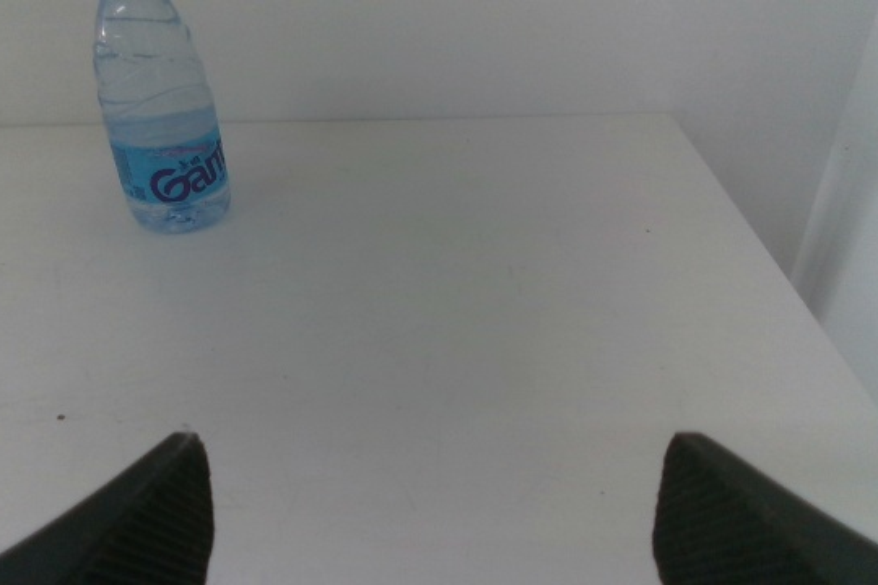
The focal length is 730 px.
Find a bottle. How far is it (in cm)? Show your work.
Pixel: (155, 91)
Endpoints: (106, 125), (212, 99)
Apparent size = √((212 - 106)² + (125 - 99)²) = 109 px
Physical size ≈ 6.4 cm
Distance from the camera = focal length · physical size / apparent size = 730 · 6.4 / 109 = 42.9 cm
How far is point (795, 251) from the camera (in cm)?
69.6
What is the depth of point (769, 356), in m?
0.363
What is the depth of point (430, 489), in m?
0.299
